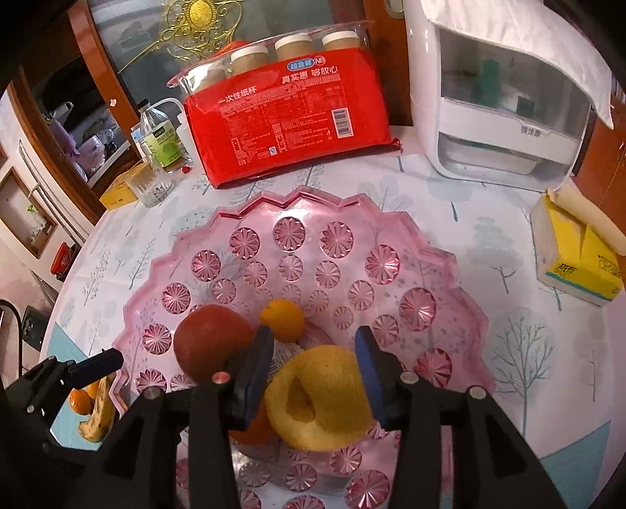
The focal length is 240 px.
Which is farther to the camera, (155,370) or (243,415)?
(155,370)

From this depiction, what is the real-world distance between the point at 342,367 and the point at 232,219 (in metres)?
0.159

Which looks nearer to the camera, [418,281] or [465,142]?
[418,281]

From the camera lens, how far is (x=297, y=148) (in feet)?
0.968

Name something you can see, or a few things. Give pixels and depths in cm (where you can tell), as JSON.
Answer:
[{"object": "brown hollow", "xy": [300, 403], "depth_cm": 11.9}, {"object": "pink glass plate", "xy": [417, 274]}, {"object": "red apple", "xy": [211, 341], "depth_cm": 14.6}, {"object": "small orange", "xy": [284, 319], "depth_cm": 18.2}, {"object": "banana", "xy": [98, 411]}]

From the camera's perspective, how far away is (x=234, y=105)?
0.826 ft

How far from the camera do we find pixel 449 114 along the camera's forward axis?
18.3 cm

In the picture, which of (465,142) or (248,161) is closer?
(465,142)

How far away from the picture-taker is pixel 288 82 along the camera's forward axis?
0.782 feet

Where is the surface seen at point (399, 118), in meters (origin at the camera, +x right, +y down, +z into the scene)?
(0.159, -0.280, 0.358)

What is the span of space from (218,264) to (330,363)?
0.144 meters

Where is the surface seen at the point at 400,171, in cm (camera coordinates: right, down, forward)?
(11.8, -13.3, 29.1)

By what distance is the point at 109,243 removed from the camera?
374 millimetres

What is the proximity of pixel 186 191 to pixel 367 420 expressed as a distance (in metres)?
0.448

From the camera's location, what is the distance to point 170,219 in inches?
13.66

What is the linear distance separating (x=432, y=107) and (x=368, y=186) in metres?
0.133

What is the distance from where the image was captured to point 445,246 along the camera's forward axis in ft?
0.714

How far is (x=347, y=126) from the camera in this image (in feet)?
0.914
